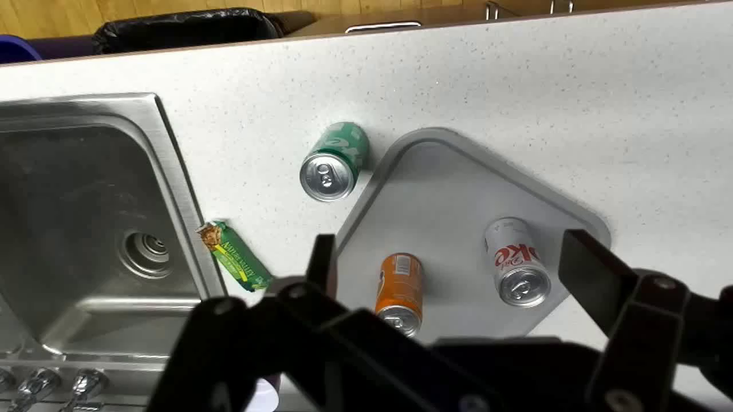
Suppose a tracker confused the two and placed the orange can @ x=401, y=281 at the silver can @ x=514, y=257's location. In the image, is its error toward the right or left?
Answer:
right
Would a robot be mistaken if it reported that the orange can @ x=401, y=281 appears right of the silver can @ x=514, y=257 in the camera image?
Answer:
yes
